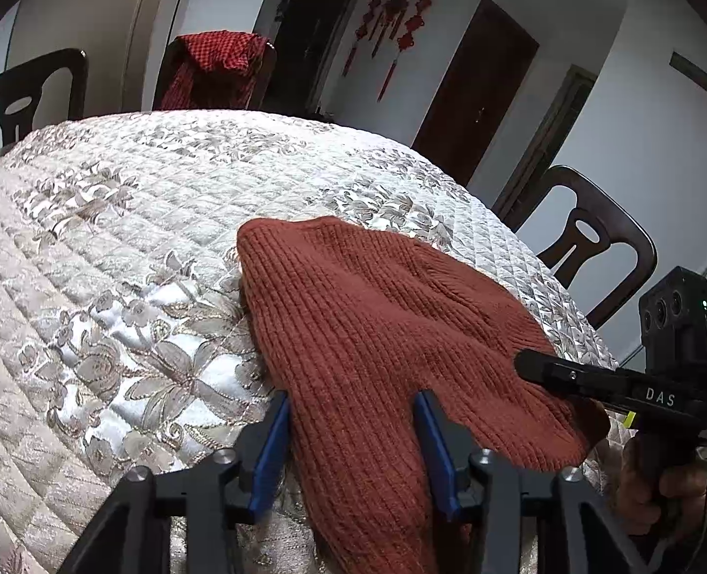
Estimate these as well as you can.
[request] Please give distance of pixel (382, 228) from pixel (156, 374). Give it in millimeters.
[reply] Measured in 3D, the distance from pixel (382, 228) to pixel (156, 374) is 234 mm.
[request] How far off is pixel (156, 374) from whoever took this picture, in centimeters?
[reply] Measured from the camera, pixel (156, 374) is 12.0 cm away.
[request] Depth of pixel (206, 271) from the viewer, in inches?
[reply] The distance between the lens and pixel (206, 271) is 7.1 in.
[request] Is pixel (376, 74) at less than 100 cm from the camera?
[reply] No
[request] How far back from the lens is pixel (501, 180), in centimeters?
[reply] From the lens, pixel (501, 180) is about 265.2 cm away.
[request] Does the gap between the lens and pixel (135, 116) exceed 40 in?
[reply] No
